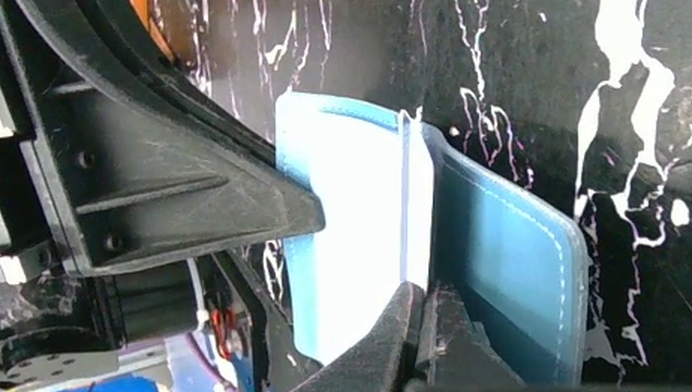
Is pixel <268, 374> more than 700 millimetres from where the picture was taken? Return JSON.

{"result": false}

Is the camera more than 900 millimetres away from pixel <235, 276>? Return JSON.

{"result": false}

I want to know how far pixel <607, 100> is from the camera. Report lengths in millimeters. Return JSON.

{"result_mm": 120}

